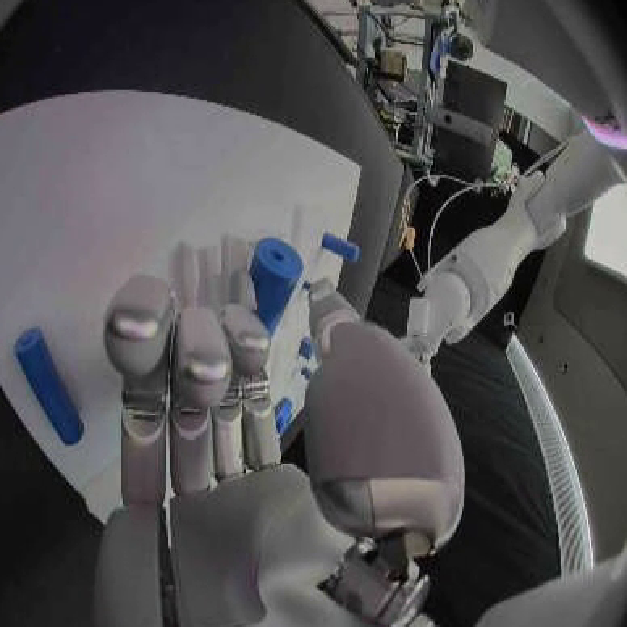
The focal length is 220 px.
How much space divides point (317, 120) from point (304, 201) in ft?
0.218

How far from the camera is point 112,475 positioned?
0.091 metres

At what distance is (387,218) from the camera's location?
0.556m

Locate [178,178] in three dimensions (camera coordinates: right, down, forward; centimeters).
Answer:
(-6.9, -6.0, 9.3)

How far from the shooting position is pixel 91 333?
7.0 centimetres

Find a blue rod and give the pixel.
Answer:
(47, 385)

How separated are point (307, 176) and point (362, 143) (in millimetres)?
155

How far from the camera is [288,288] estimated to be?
14.0 cm

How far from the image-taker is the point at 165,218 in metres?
0.094

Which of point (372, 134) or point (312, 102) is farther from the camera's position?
point (372, 134)

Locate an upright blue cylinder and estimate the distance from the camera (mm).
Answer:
[272,278], 133 mm

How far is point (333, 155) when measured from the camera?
0.226 metres

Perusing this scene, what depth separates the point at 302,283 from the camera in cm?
24.3

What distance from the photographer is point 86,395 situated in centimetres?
7.1

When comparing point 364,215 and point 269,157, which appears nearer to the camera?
point 269,157

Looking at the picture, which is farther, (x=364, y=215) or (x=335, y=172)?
(x=364, y=215)

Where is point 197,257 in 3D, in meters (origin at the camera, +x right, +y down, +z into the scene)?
(-0.070, -0.029, 0.121)

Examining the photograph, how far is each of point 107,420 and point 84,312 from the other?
0.060 metres

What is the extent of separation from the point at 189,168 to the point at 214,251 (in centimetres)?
4.6
